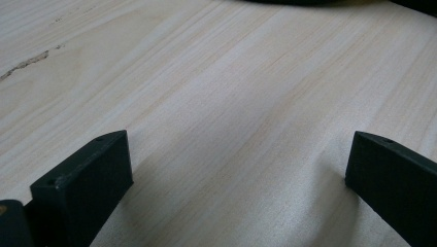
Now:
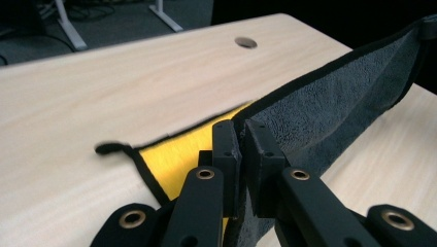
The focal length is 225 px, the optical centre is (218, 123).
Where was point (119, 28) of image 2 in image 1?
out of view
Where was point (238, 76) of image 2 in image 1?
out of view
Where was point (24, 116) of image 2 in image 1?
out of view
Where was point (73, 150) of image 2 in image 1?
out of view
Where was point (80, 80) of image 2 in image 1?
out of view
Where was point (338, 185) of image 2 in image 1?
out of view
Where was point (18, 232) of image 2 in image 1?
out of view
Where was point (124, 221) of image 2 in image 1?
on the gripper
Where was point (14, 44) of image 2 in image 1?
out of view
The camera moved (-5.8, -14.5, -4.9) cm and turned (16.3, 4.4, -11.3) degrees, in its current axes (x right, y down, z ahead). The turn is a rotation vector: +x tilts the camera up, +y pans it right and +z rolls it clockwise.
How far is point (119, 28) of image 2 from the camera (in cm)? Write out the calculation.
Same point in image 1: out of view, so can't triangulate
Depth by eye ≈ 179.1 cm
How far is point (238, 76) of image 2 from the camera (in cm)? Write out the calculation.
Same point in image 1: out of view, so can't triangulate
Depth by eye ≈ 38.7 cm
